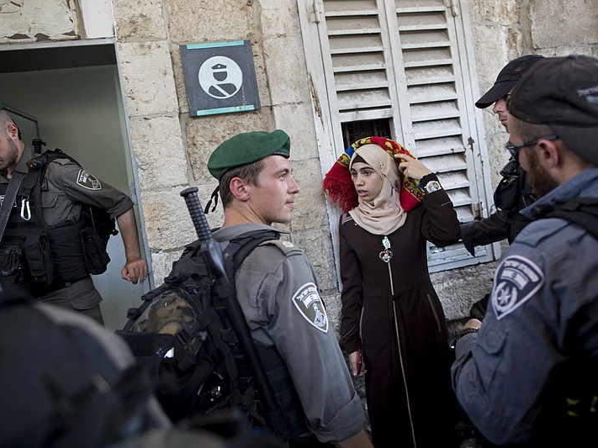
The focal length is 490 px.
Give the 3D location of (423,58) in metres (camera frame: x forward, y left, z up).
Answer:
(3.35, -0.86, 1.14)

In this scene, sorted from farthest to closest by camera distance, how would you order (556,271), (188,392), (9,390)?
(188,392), (556,271), (9,390)

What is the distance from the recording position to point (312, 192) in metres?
3.18

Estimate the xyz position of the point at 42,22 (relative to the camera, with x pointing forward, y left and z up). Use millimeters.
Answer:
(2831, 1504, 1184)

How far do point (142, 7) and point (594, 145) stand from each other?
262cm

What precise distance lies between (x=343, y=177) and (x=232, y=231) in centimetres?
144

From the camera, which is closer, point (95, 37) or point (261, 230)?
point (261, 230)

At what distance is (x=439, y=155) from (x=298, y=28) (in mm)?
1274

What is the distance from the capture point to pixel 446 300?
3340mm

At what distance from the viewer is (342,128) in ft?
10.8

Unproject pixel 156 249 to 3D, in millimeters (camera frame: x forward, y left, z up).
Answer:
(2957, 869, -154)

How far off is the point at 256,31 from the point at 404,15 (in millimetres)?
1030

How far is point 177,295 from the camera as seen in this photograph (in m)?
1.58

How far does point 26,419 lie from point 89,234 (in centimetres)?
239

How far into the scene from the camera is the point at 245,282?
1613 mm

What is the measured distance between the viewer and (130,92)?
2899mm

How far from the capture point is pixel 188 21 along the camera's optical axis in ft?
9.84

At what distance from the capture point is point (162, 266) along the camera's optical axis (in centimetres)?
297

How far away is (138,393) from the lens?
648 mm

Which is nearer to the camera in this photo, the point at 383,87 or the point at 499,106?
the point at 499,106

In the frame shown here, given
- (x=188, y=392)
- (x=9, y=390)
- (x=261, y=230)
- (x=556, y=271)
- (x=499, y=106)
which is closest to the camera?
(x=9, y=390)

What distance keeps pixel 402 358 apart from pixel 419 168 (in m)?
1.09

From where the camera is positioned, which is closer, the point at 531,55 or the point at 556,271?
the point at 556,271
